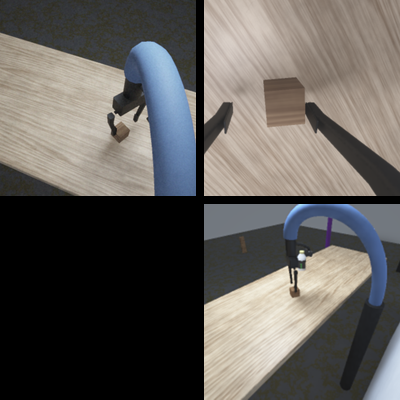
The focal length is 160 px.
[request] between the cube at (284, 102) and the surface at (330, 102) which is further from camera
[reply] The surface at (330, 102).
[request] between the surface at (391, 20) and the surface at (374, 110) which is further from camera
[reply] The surface at (374, 110).
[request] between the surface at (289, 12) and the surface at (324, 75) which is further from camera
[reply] The surface at (324, 75).
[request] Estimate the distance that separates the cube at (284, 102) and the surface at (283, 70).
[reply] 49 millimetres.
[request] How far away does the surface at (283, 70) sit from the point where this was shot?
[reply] 201 millimetres.
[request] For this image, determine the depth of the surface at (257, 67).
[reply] 191 millimetres.
